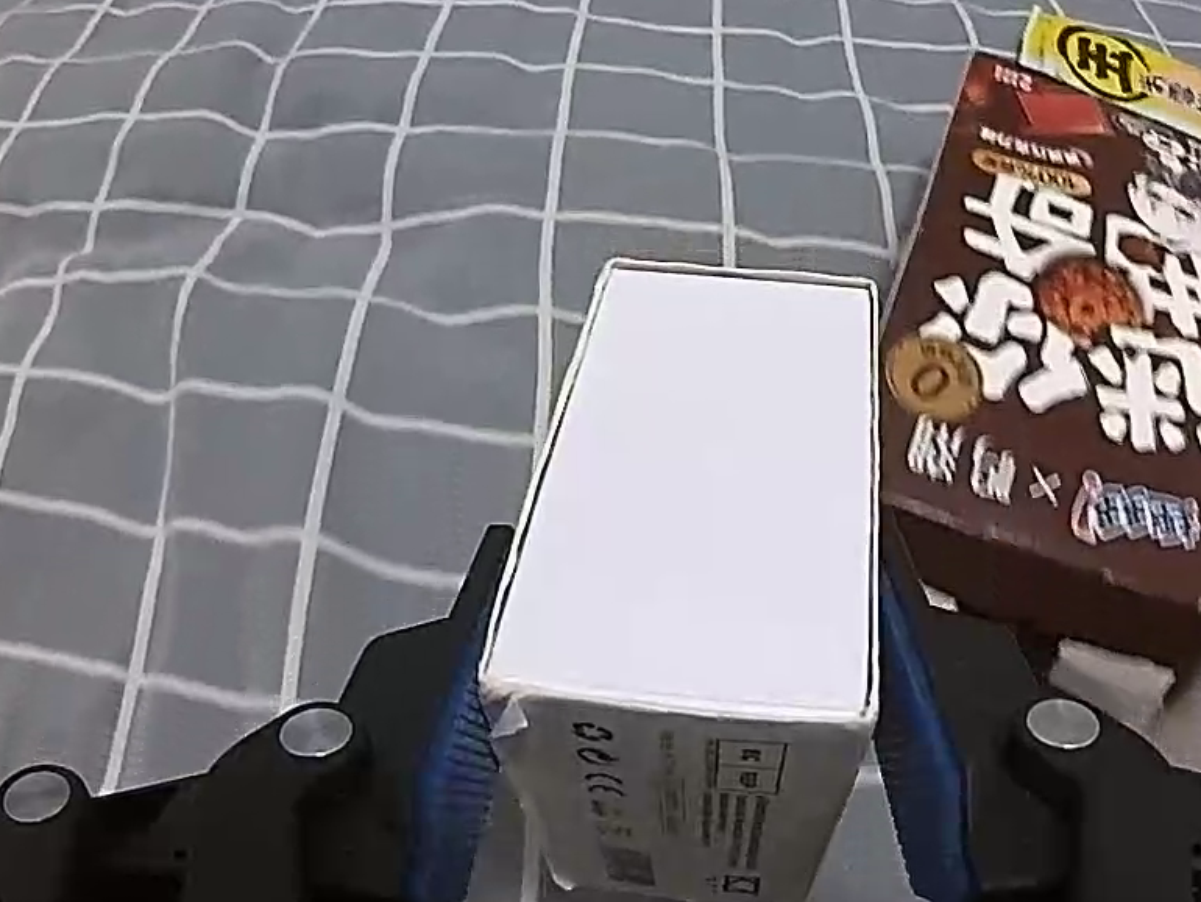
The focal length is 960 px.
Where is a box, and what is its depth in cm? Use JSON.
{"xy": [679, 648], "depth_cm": 9.2}
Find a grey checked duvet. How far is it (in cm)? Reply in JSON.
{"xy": [47, 295], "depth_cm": 23.0}
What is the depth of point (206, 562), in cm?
18.7
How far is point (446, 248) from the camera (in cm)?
25.4
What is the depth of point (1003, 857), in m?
0.062
